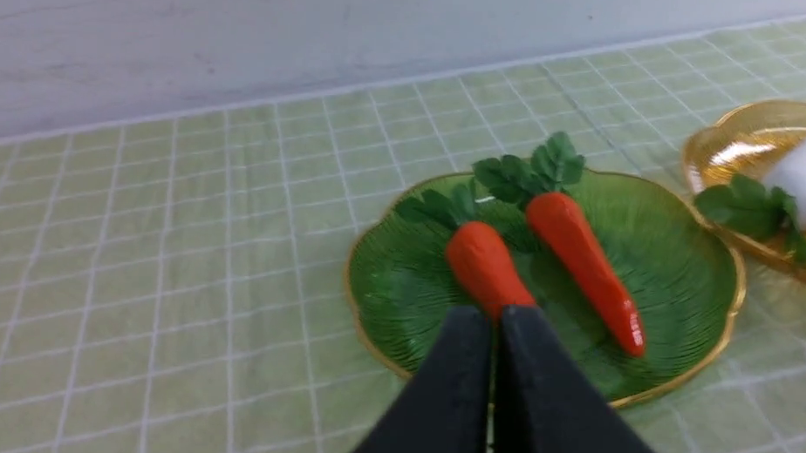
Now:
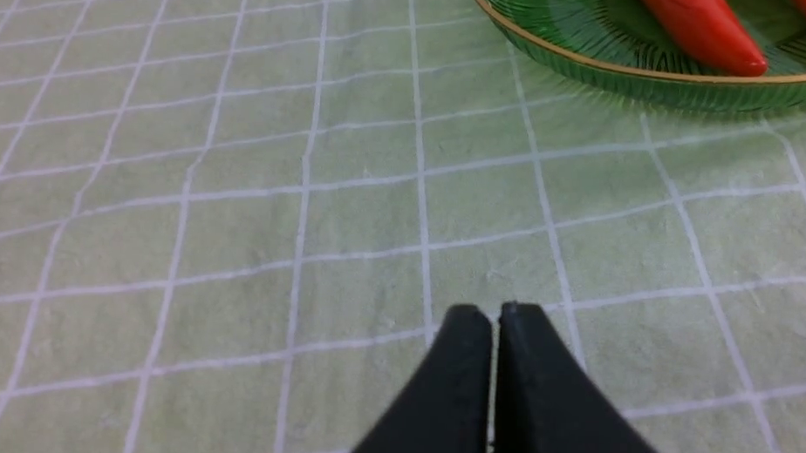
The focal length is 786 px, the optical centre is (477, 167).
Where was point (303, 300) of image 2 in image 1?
out of view
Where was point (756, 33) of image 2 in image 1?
[572, 338]
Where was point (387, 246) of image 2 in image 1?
out of view
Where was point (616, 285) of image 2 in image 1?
out of view
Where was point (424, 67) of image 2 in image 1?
[319, 382]
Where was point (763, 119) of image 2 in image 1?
hidden
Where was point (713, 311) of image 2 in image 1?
out of view
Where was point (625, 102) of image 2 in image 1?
hidden
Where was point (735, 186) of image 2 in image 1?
out of view
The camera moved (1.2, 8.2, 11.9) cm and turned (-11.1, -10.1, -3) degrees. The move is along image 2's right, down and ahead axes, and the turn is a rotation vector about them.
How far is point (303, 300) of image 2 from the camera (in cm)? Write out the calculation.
In image 1: out of view, so can't triangulate
Depth ≈ 28.3 cm
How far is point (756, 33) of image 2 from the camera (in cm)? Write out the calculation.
In image 1: (572, 338)
Lens distortion: small
With the camera's turn undone = (572, 338) rotated by (11.1, 10.1, 3) degrees = (708, 195)
Disparity in y = 195 − 33 = 162 px
Pixels from centre = 195 − 167 = 28 px
Depth = (focal length × move down − pixels from centre × move ahead) ÷ disparity = (786 × 8.2 − 28 × 11.9) ÷ 162 = (6445.2 − 333.2) ÷ 162 = 6112 ÷ 162 = 37.7 cm
